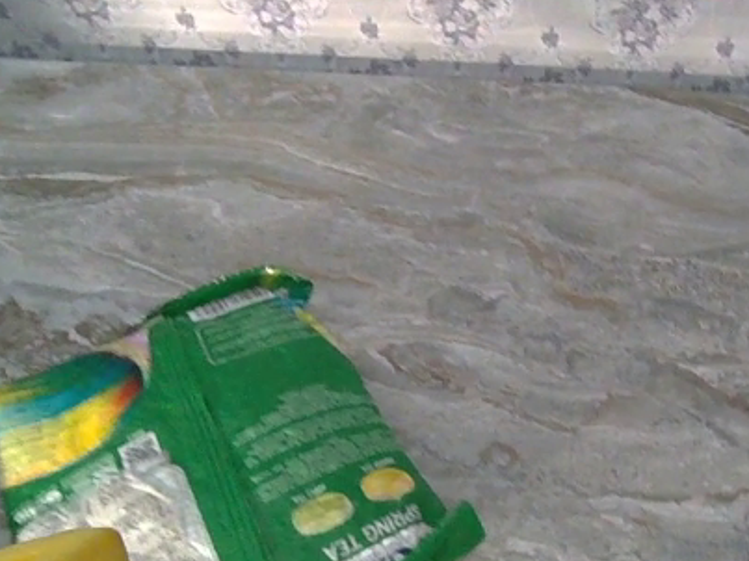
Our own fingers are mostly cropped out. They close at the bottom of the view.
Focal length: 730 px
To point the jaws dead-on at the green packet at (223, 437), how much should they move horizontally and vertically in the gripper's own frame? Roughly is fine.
left by 0.09 metres / down by 0.08 metres
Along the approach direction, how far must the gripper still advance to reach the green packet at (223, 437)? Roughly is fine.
around 0.13 metres
